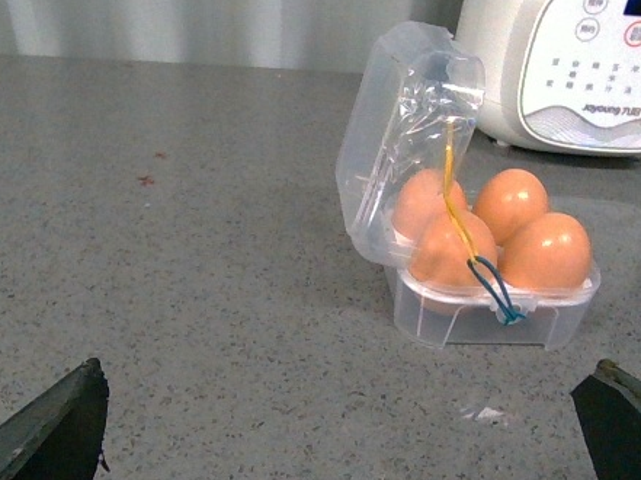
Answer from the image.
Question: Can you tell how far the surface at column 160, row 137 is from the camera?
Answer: 50.4cm

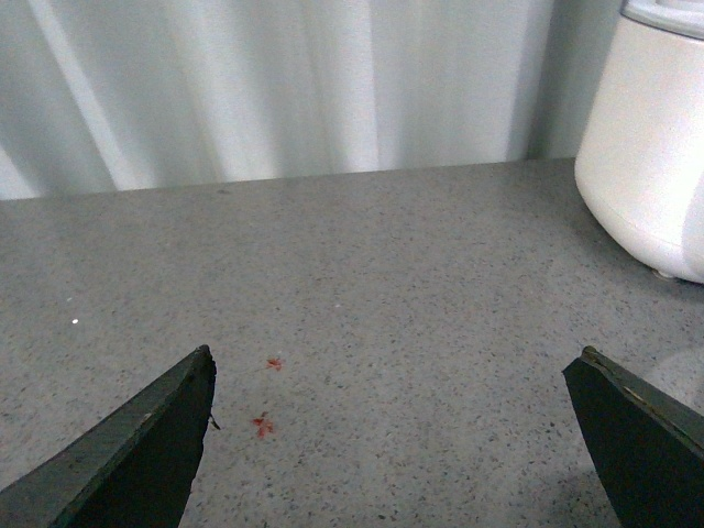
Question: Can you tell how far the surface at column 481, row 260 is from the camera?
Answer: 37.7cm

